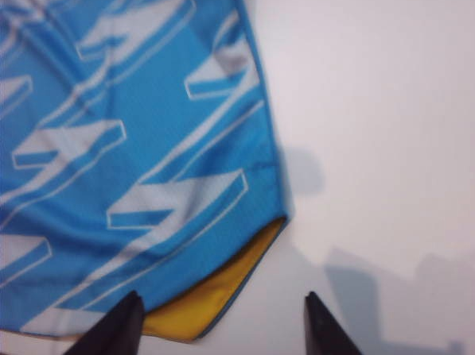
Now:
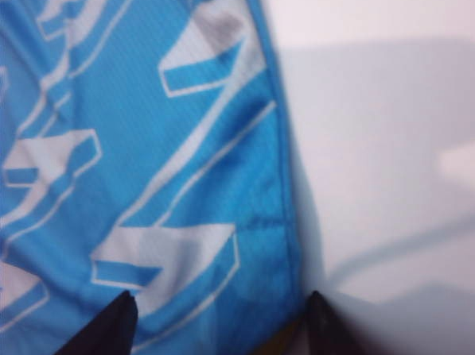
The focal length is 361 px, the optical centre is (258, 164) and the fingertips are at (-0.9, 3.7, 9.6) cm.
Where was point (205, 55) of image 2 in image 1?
[220, 76]
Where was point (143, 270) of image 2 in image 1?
[156, 214]
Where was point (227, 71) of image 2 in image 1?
[234, 85]
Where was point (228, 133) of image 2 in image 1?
[232, 119]
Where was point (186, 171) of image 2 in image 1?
[199, 144]
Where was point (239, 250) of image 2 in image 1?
[247, 180]
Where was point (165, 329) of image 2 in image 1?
[172, 251]
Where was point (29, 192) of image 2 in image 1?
[41, 170]
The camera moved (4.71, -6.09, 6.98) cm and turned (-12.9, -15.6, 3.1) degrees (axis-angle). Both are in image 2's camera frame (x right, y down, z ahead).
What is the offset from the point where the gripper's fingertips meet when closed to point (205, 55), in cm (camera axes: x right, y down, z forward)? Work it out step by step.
Same point in image 1: (220, 76)
Lens distortion: small
Corrected for the turn = (220, 76) rotated by (12.9, 15.6, -3.1) degrees = (313, -19)
Disparity in x = 313 − 205 = 108 px
Pixels from centre = 313 − 258 = 55 px
Depth = (focal length × move right − pixels from centre × move ahead) / disparity = (361 × 4.71 − 55 × 6.98) / 108 = (1700.31 − 383.9) / 108 = 1316.41 / 108 = 12.2 cm
Right of the camera = (x − centre x) × depth / focal length = (205 − 258) × 12.2 / 361 = -1.8 cm
Down from the camera = (y − centre y) × depth / focal length = (55 − 164) × 12.2 / 361 = -3.7 cm
Offset = (right, down, depth) − fingertips = (-1.8, -3.7, 12.2) − (-0.9, 3.7, 9.6) = (-0.9, -7.4, 2.6) cm
If I closed now, would that point be between the fingertips? no
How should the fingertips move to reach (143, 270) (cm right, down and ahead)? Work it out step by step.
Same point in image 1: (156, 214)
Lens distortion: small
Corrected for the turn = (156, 214) rotated by (12.9, 15.6, -3.1) degrees = (258, 134)
Disparity in y = 134 − 270 = -136 px
Pixels from centre = 134 − 164 = -30 px
Depth = (focal length × move down − pixels from centre × move ahead) / disparity = (361 × (-6.09) − (-30) × 6.98) / (-136) = (-2198.49 − (-209.4)) / (-136) = -1989.09 / (-136) = 14.6 cm
Right of the camera = (x − centre x) × depth / focal length = (143 − 258) × 14.6 / 361 = -4.7 cm
Down from the camera = (y − centre y) × depth / focal length = (270 − 164) × 14.6 / 361 = 4.3 cm
Offset = (right, down, depth) − fingertips = (-4.7, 4.3, 14.6) − (-0.9, 3.7, 9.6) = (-3.8, 0.6, 5.0) cm
If I closed now, would that point be between the fingertips? no
